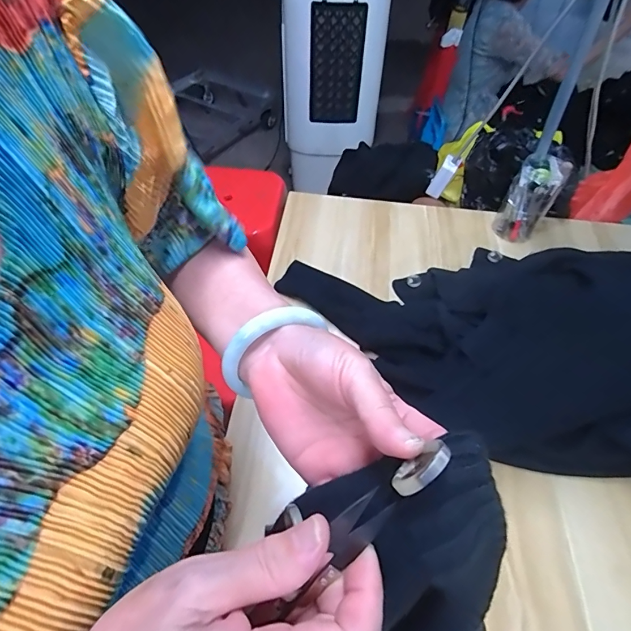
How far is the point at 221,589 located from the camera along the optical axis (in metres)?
0.148

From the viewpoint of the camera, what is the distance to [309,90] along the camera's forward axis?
149.5cm

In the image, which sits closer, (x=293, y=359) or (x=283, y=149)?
(x=293, y=359)

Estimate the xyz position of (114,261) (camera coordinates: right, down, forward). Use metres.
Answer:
(-0.097, -0.026, 0.199)

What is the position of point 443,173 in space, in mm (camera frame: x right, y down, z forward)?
(294, -328, 944)

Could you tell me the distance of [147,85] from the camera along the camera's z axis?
227 mm

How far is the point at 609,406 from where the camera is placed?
485 mm

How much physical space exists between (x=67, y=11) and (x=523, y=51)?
1720mm

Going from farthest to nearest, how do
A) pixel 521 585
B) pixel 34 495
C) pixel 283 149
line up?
1. pixel 283 149
2. pixel 521 585
3. pixel 34 495

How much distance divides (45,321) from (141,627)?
0.122 m

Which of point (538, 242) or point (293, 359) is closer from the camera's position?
point (293, 359)

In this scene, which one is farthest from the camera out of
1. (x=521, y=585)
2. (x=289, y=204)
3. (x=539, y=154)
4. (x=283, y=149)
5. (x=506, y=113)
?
(x=283, y=149)

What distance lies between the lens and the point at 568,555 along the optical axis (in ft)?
1.611

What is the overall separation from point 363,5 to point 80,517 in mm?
1563

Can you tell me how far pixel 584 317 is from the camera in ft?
1.690

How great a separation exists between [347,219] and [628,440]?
0.597m

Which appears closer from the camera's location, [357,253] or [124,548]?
[124,548]

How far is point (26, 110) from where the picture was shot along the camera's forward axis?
0.170 meters

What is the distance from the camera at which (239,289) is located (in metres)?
0.285

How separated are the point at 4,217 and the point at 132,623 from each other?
0.158m

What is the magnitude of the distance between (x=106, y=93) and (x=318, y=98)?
1.453 m

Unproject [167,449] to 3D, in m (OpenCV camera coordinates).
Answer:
(-0.076, 0.069, 0.211)

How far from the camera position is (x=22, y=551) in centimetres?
15.5
